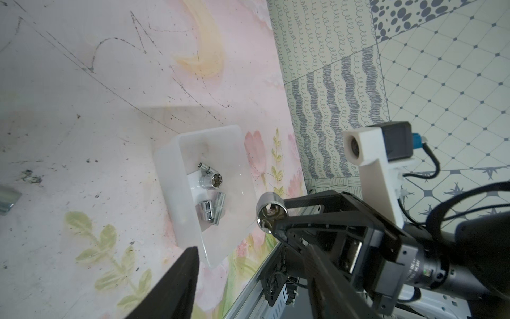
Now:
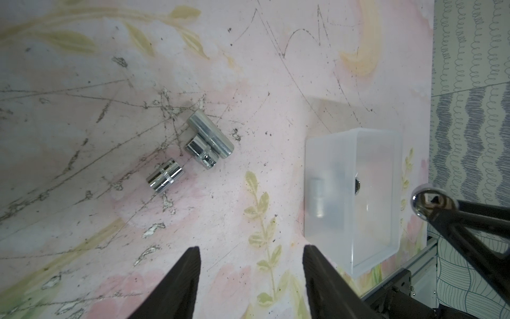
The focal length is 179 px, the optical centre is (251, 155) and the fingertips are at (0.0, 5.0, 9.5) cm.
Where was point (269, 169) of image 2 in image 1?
[106, 198]
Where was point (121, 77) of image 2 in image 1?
out of view
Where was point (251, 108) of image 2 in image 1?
[51, 139]
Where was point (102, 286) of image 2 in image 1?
out of view
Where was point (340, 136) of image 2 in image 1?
[171, 145]
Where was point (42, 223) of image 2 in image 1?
out of view
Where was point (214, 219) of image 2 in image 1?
[20, 291]
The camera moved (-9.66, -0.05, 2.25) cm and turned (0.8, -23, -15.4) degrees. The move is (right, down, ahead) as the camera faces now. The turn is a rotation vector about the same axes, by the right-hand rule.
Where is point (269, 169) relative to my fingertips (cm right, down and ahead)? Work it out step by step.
Same point in image 1: (106, 198)
Lens distortion: small
With the camera's turn undone = (106, 198) rotated by (-0.8, 23, 15.4) degrees = (194, 168)
Shift in x = 194 - 269 = -75 px
Pixels from centre = 194 - 251 = -57 px
Depth = (focal length × move right - pixels from centre × move ahead) / shift = (179 × (-9.66) - (-57) × 2.25) / (-75) = (-1729.14 - (-128.25)) / (-75) = -1600.89 / (-75) = 21.3 cm
Right of the camera ≈ 2.2 cm
Down from the camera ≈ 1.5 cm
Offset = (right, down, depth) - fingertips = (2.2, 1.5, 21.3) - (0.0, 5.0, 9.5) = (2.2, -3.5, 11.8) cm
Between the fingers? no
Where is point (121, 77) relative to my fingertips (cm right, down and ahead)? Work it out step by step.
Same point in image 1: out of view, so can't triangulate
Depth by eye ≈ 13.9 cm
Right of the camera ≈ -10.1 cm
Down from the camera ≈ -5.7 cm
Offset = (right, down, depth) - fingertips = (-10.1, -5.7, 13.9) - (0.0, 5.0, 9.5) = (-10.1, -10.7, 4.4) cm
Between the fingers? no
